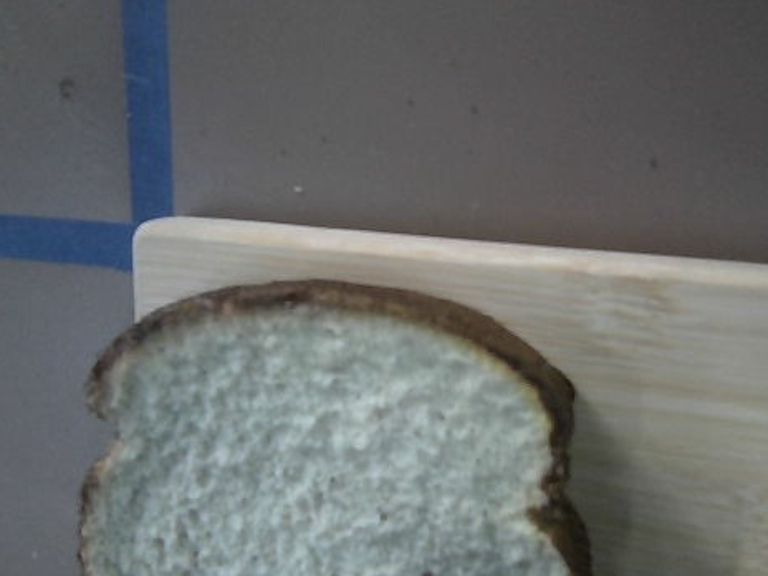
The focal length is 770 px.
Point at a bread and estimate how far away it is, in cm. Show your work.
Position in the image: (328, 484)
Edges: (81, 535), (583, 535)
Size in the image = 583 - 81 = 502 px
True size: about 9.9 cm
Depth = focal length * true size / size in the image = 770 * 9.9 / 502 = 15.2 cm
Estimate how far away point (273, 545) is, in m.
0.147
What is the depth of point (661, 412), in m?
0.134
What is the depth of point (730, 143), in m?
0.132
